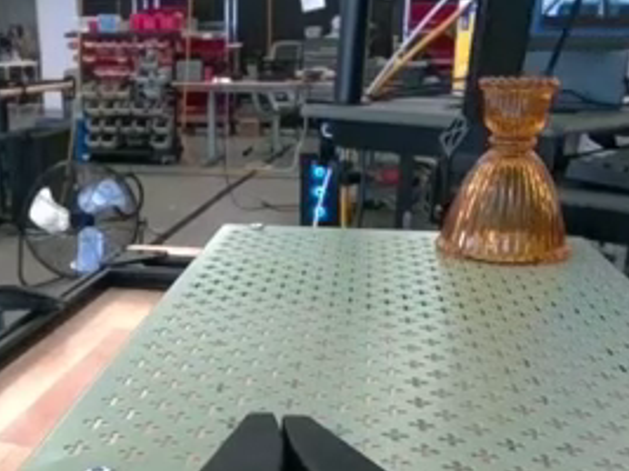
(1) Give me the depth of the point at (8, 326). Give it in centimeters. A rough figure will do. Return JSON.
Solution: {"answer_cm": 53}
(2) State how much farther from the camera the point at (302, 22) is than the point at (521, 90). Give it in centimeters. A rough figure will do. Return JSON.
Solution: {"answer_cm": 379}
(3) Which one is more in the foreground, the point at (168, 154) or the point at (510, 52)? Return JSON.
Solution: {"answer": "point at (510, 52)"}
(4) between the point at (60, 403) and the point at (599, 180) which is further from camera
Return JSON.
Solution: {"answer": "point at (599, 180)"}
